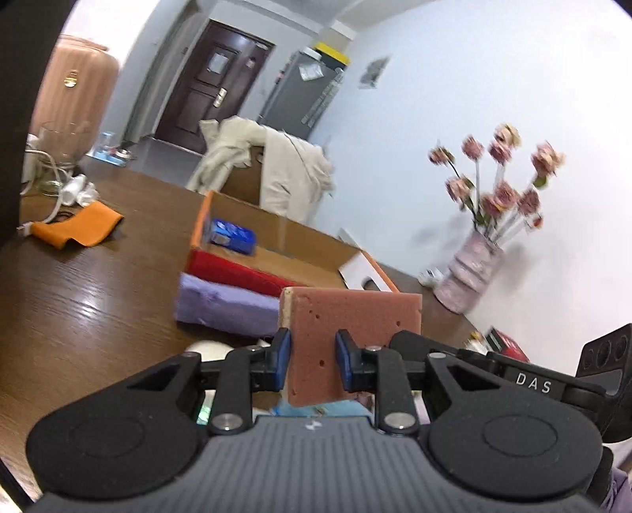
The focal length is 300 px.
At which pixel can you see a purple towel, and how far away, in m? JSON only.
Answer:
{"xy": [221, 304], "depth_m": 0.254}

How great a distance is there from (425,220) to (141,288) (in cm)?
109.3

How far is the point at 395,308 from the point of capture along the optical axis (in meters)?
0.160

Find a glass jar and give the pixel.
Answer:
(63,146)

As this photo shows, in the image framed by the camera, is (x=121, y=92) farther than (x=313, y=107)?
No

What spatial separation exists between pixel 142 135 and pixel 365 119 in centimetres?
332.3

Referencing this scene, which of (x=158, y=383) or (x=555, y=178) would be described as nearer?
(x=158, y=383)

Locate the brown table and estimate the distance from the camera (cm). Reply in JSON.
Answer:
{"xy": [99, 284], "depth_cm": 25.2}

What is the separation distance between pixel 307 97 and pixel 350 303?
3088 millimetres

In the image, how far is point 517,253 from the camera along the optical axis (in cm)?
73.6

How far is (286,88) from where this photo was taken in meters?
2.612

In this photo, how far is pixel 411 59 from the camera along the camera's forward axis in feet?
5.127

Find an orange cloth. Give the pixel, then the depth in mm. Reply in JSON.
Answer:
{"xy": [79, 227], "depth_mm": 291}

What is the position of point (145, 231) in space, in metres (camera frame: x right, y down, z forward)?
(-0.254, -0.048, 0.387)

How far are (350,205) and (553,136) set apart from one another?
122.9cm

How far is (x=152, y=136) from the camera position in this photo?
3.788 meters

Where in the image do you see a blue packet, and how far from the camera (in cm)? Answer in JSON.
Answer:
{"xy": [231, 235], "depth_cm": 46.2}

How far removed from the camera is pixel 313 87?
8.693 feet

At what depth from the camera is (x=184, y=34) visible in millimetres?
2723

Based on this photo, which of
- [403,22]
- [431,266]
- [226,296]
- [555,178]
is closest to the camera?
[226,296]

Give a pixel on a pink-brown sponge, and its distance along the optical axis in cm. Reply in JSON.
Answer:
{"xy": [356, 316], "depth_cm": 14.8}

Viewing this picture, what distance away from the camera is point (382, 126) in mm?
1671

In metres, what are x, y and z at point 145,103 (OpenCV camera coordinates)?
(-2.225, -2.093, 2.973)
